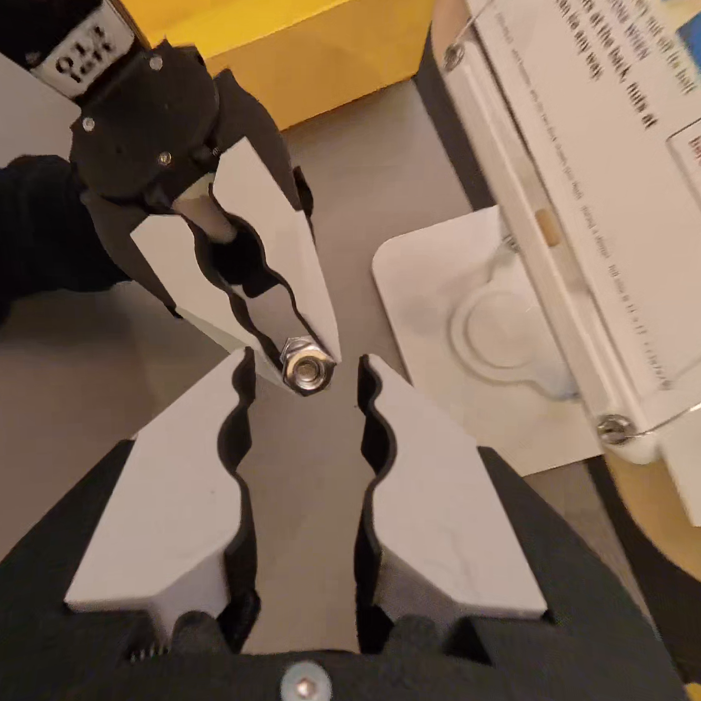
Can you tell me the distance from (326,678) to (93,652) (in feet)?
0.10

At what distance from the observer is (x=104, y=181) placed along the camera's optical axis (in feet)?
0.62

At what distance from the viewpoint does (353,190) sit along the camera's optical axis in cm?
42.5

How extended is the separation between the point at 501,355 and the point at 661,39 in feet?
0.68

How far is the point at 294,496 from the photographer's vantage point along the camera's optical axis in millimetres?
328

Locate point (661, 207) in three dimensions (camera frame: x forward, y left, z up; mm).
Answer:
(184, -116, 52)

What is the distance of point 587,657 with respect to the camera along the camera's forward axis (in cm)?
5.6

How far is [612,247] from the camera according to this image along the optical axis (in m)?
0.19

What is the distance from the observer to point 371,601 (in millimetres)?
296

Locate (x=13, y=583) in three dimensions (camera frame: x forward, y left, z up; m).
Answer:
(0.055, 0.052, -0.036)

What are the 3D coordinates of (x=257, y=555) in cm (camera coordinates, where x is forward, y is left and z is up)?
(31.2, 7.6, -16.4)

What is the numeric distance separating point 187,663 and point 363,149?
17.95 inches

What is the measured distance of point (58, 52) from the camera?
0.16 metres

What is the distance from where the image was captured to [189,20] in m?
0.49

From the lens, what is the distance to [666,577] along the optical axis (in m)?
0.31

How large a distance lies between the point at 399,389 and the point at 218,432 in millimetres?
49
